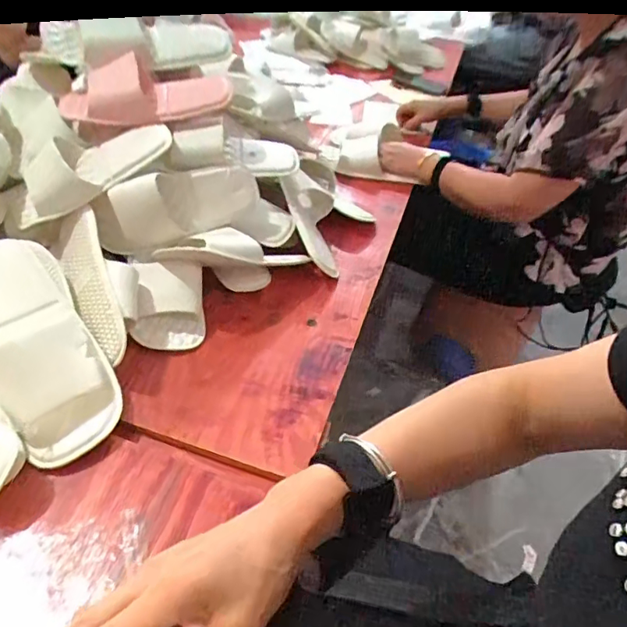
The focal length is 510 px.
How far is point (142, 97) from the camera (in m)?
0.674
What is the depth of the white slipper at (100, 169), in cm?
66.9
